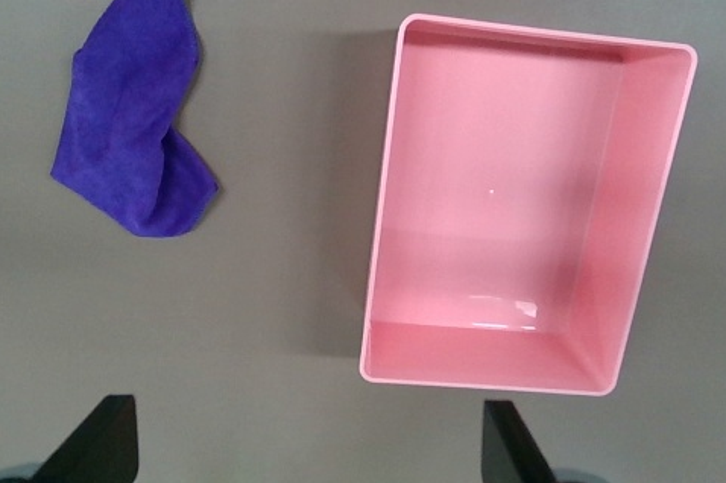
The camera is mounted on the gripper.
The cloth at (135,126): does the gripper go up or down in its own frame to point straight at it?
up
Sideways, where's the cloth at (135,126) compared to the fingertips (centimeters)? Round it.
19 cm to the left
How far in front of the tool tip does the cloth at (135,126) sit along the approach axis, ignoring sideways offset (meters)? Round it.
about 0.39 m
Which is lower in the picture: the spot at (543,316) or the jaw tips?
the jaw tips
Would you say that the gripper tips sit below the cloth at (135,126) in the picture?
yes
